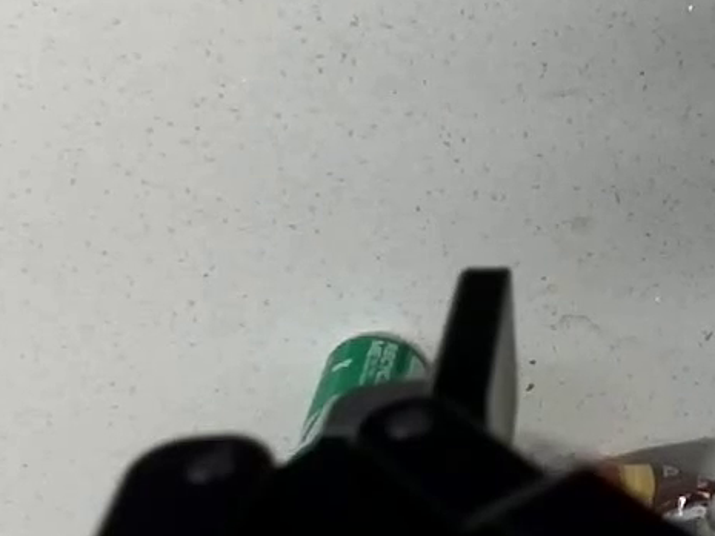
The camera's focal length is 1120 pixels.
1. Out of the spot at pixel <131, 455> and the spot at pixel <426, 278>, which one is the farther away?
spot at pixel <131, 455>
2. What is the depth value of the spot at pixel <182, 132> in m?
0.57
3. From where the camera stands, is the spot at pixel <385, 16> or the spot at pixel <33, 287> closer?
spot at pixel <385, 16>
